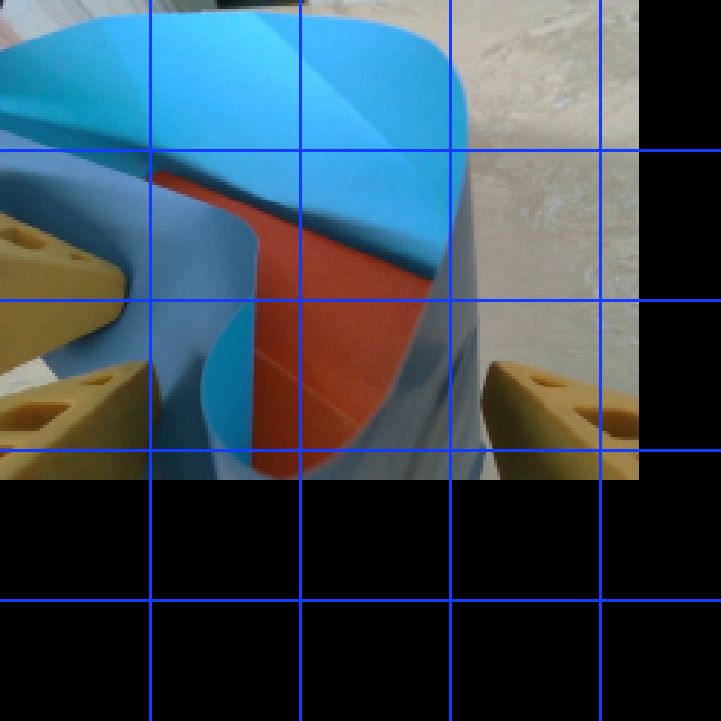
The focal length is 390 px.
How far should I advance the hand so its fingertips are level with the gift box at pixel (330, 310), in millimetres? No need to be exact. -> Approx. 13 millimeters.
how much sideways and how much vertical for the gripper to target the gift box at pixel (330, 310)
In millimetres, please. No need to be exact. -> You'd go 2 millimeters right and 10 millimeters up.
